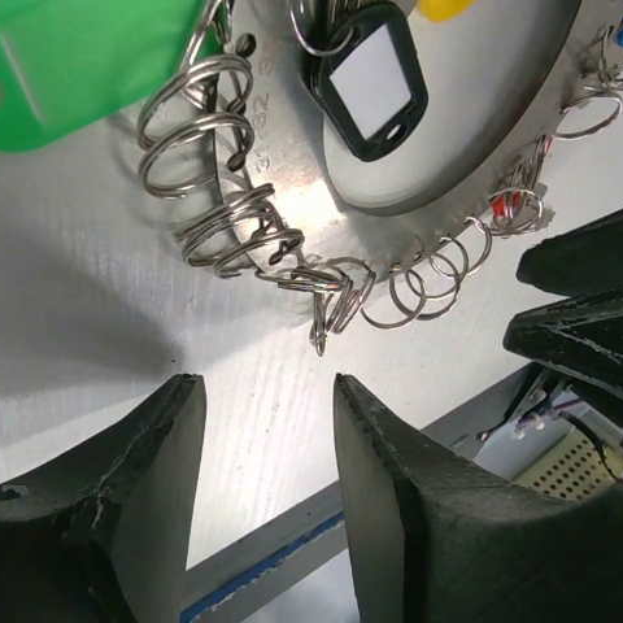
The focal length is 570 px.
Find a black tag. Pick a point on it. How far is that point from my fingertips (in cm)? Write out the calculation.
Where the fingertips would meet: at (266, 387), depth ≈ 14.9 cm
Black tag: at (369, 81), depth ≈ 12.1 cm
Ahead = object depth - fingertip depth = 12.1 - 14.9 = -2.8 cm
Right of the fingertips ≈ 2.2 cm
Down from the fingertips ≈ -7.0 cm
Total distance = sqrt(ahead^2 + right^2 + down^2) = sqrt((-2.8)^2 + 2.2^2 + (-7.0)^2) = 7.9 cm
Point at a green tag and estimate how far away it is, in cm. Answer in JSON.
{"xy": [64, 59], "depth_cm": 8.6}
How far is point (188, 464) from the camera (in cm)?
12.8
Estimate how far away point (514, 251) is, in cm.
25.7
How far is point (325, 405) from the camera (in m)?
0.231
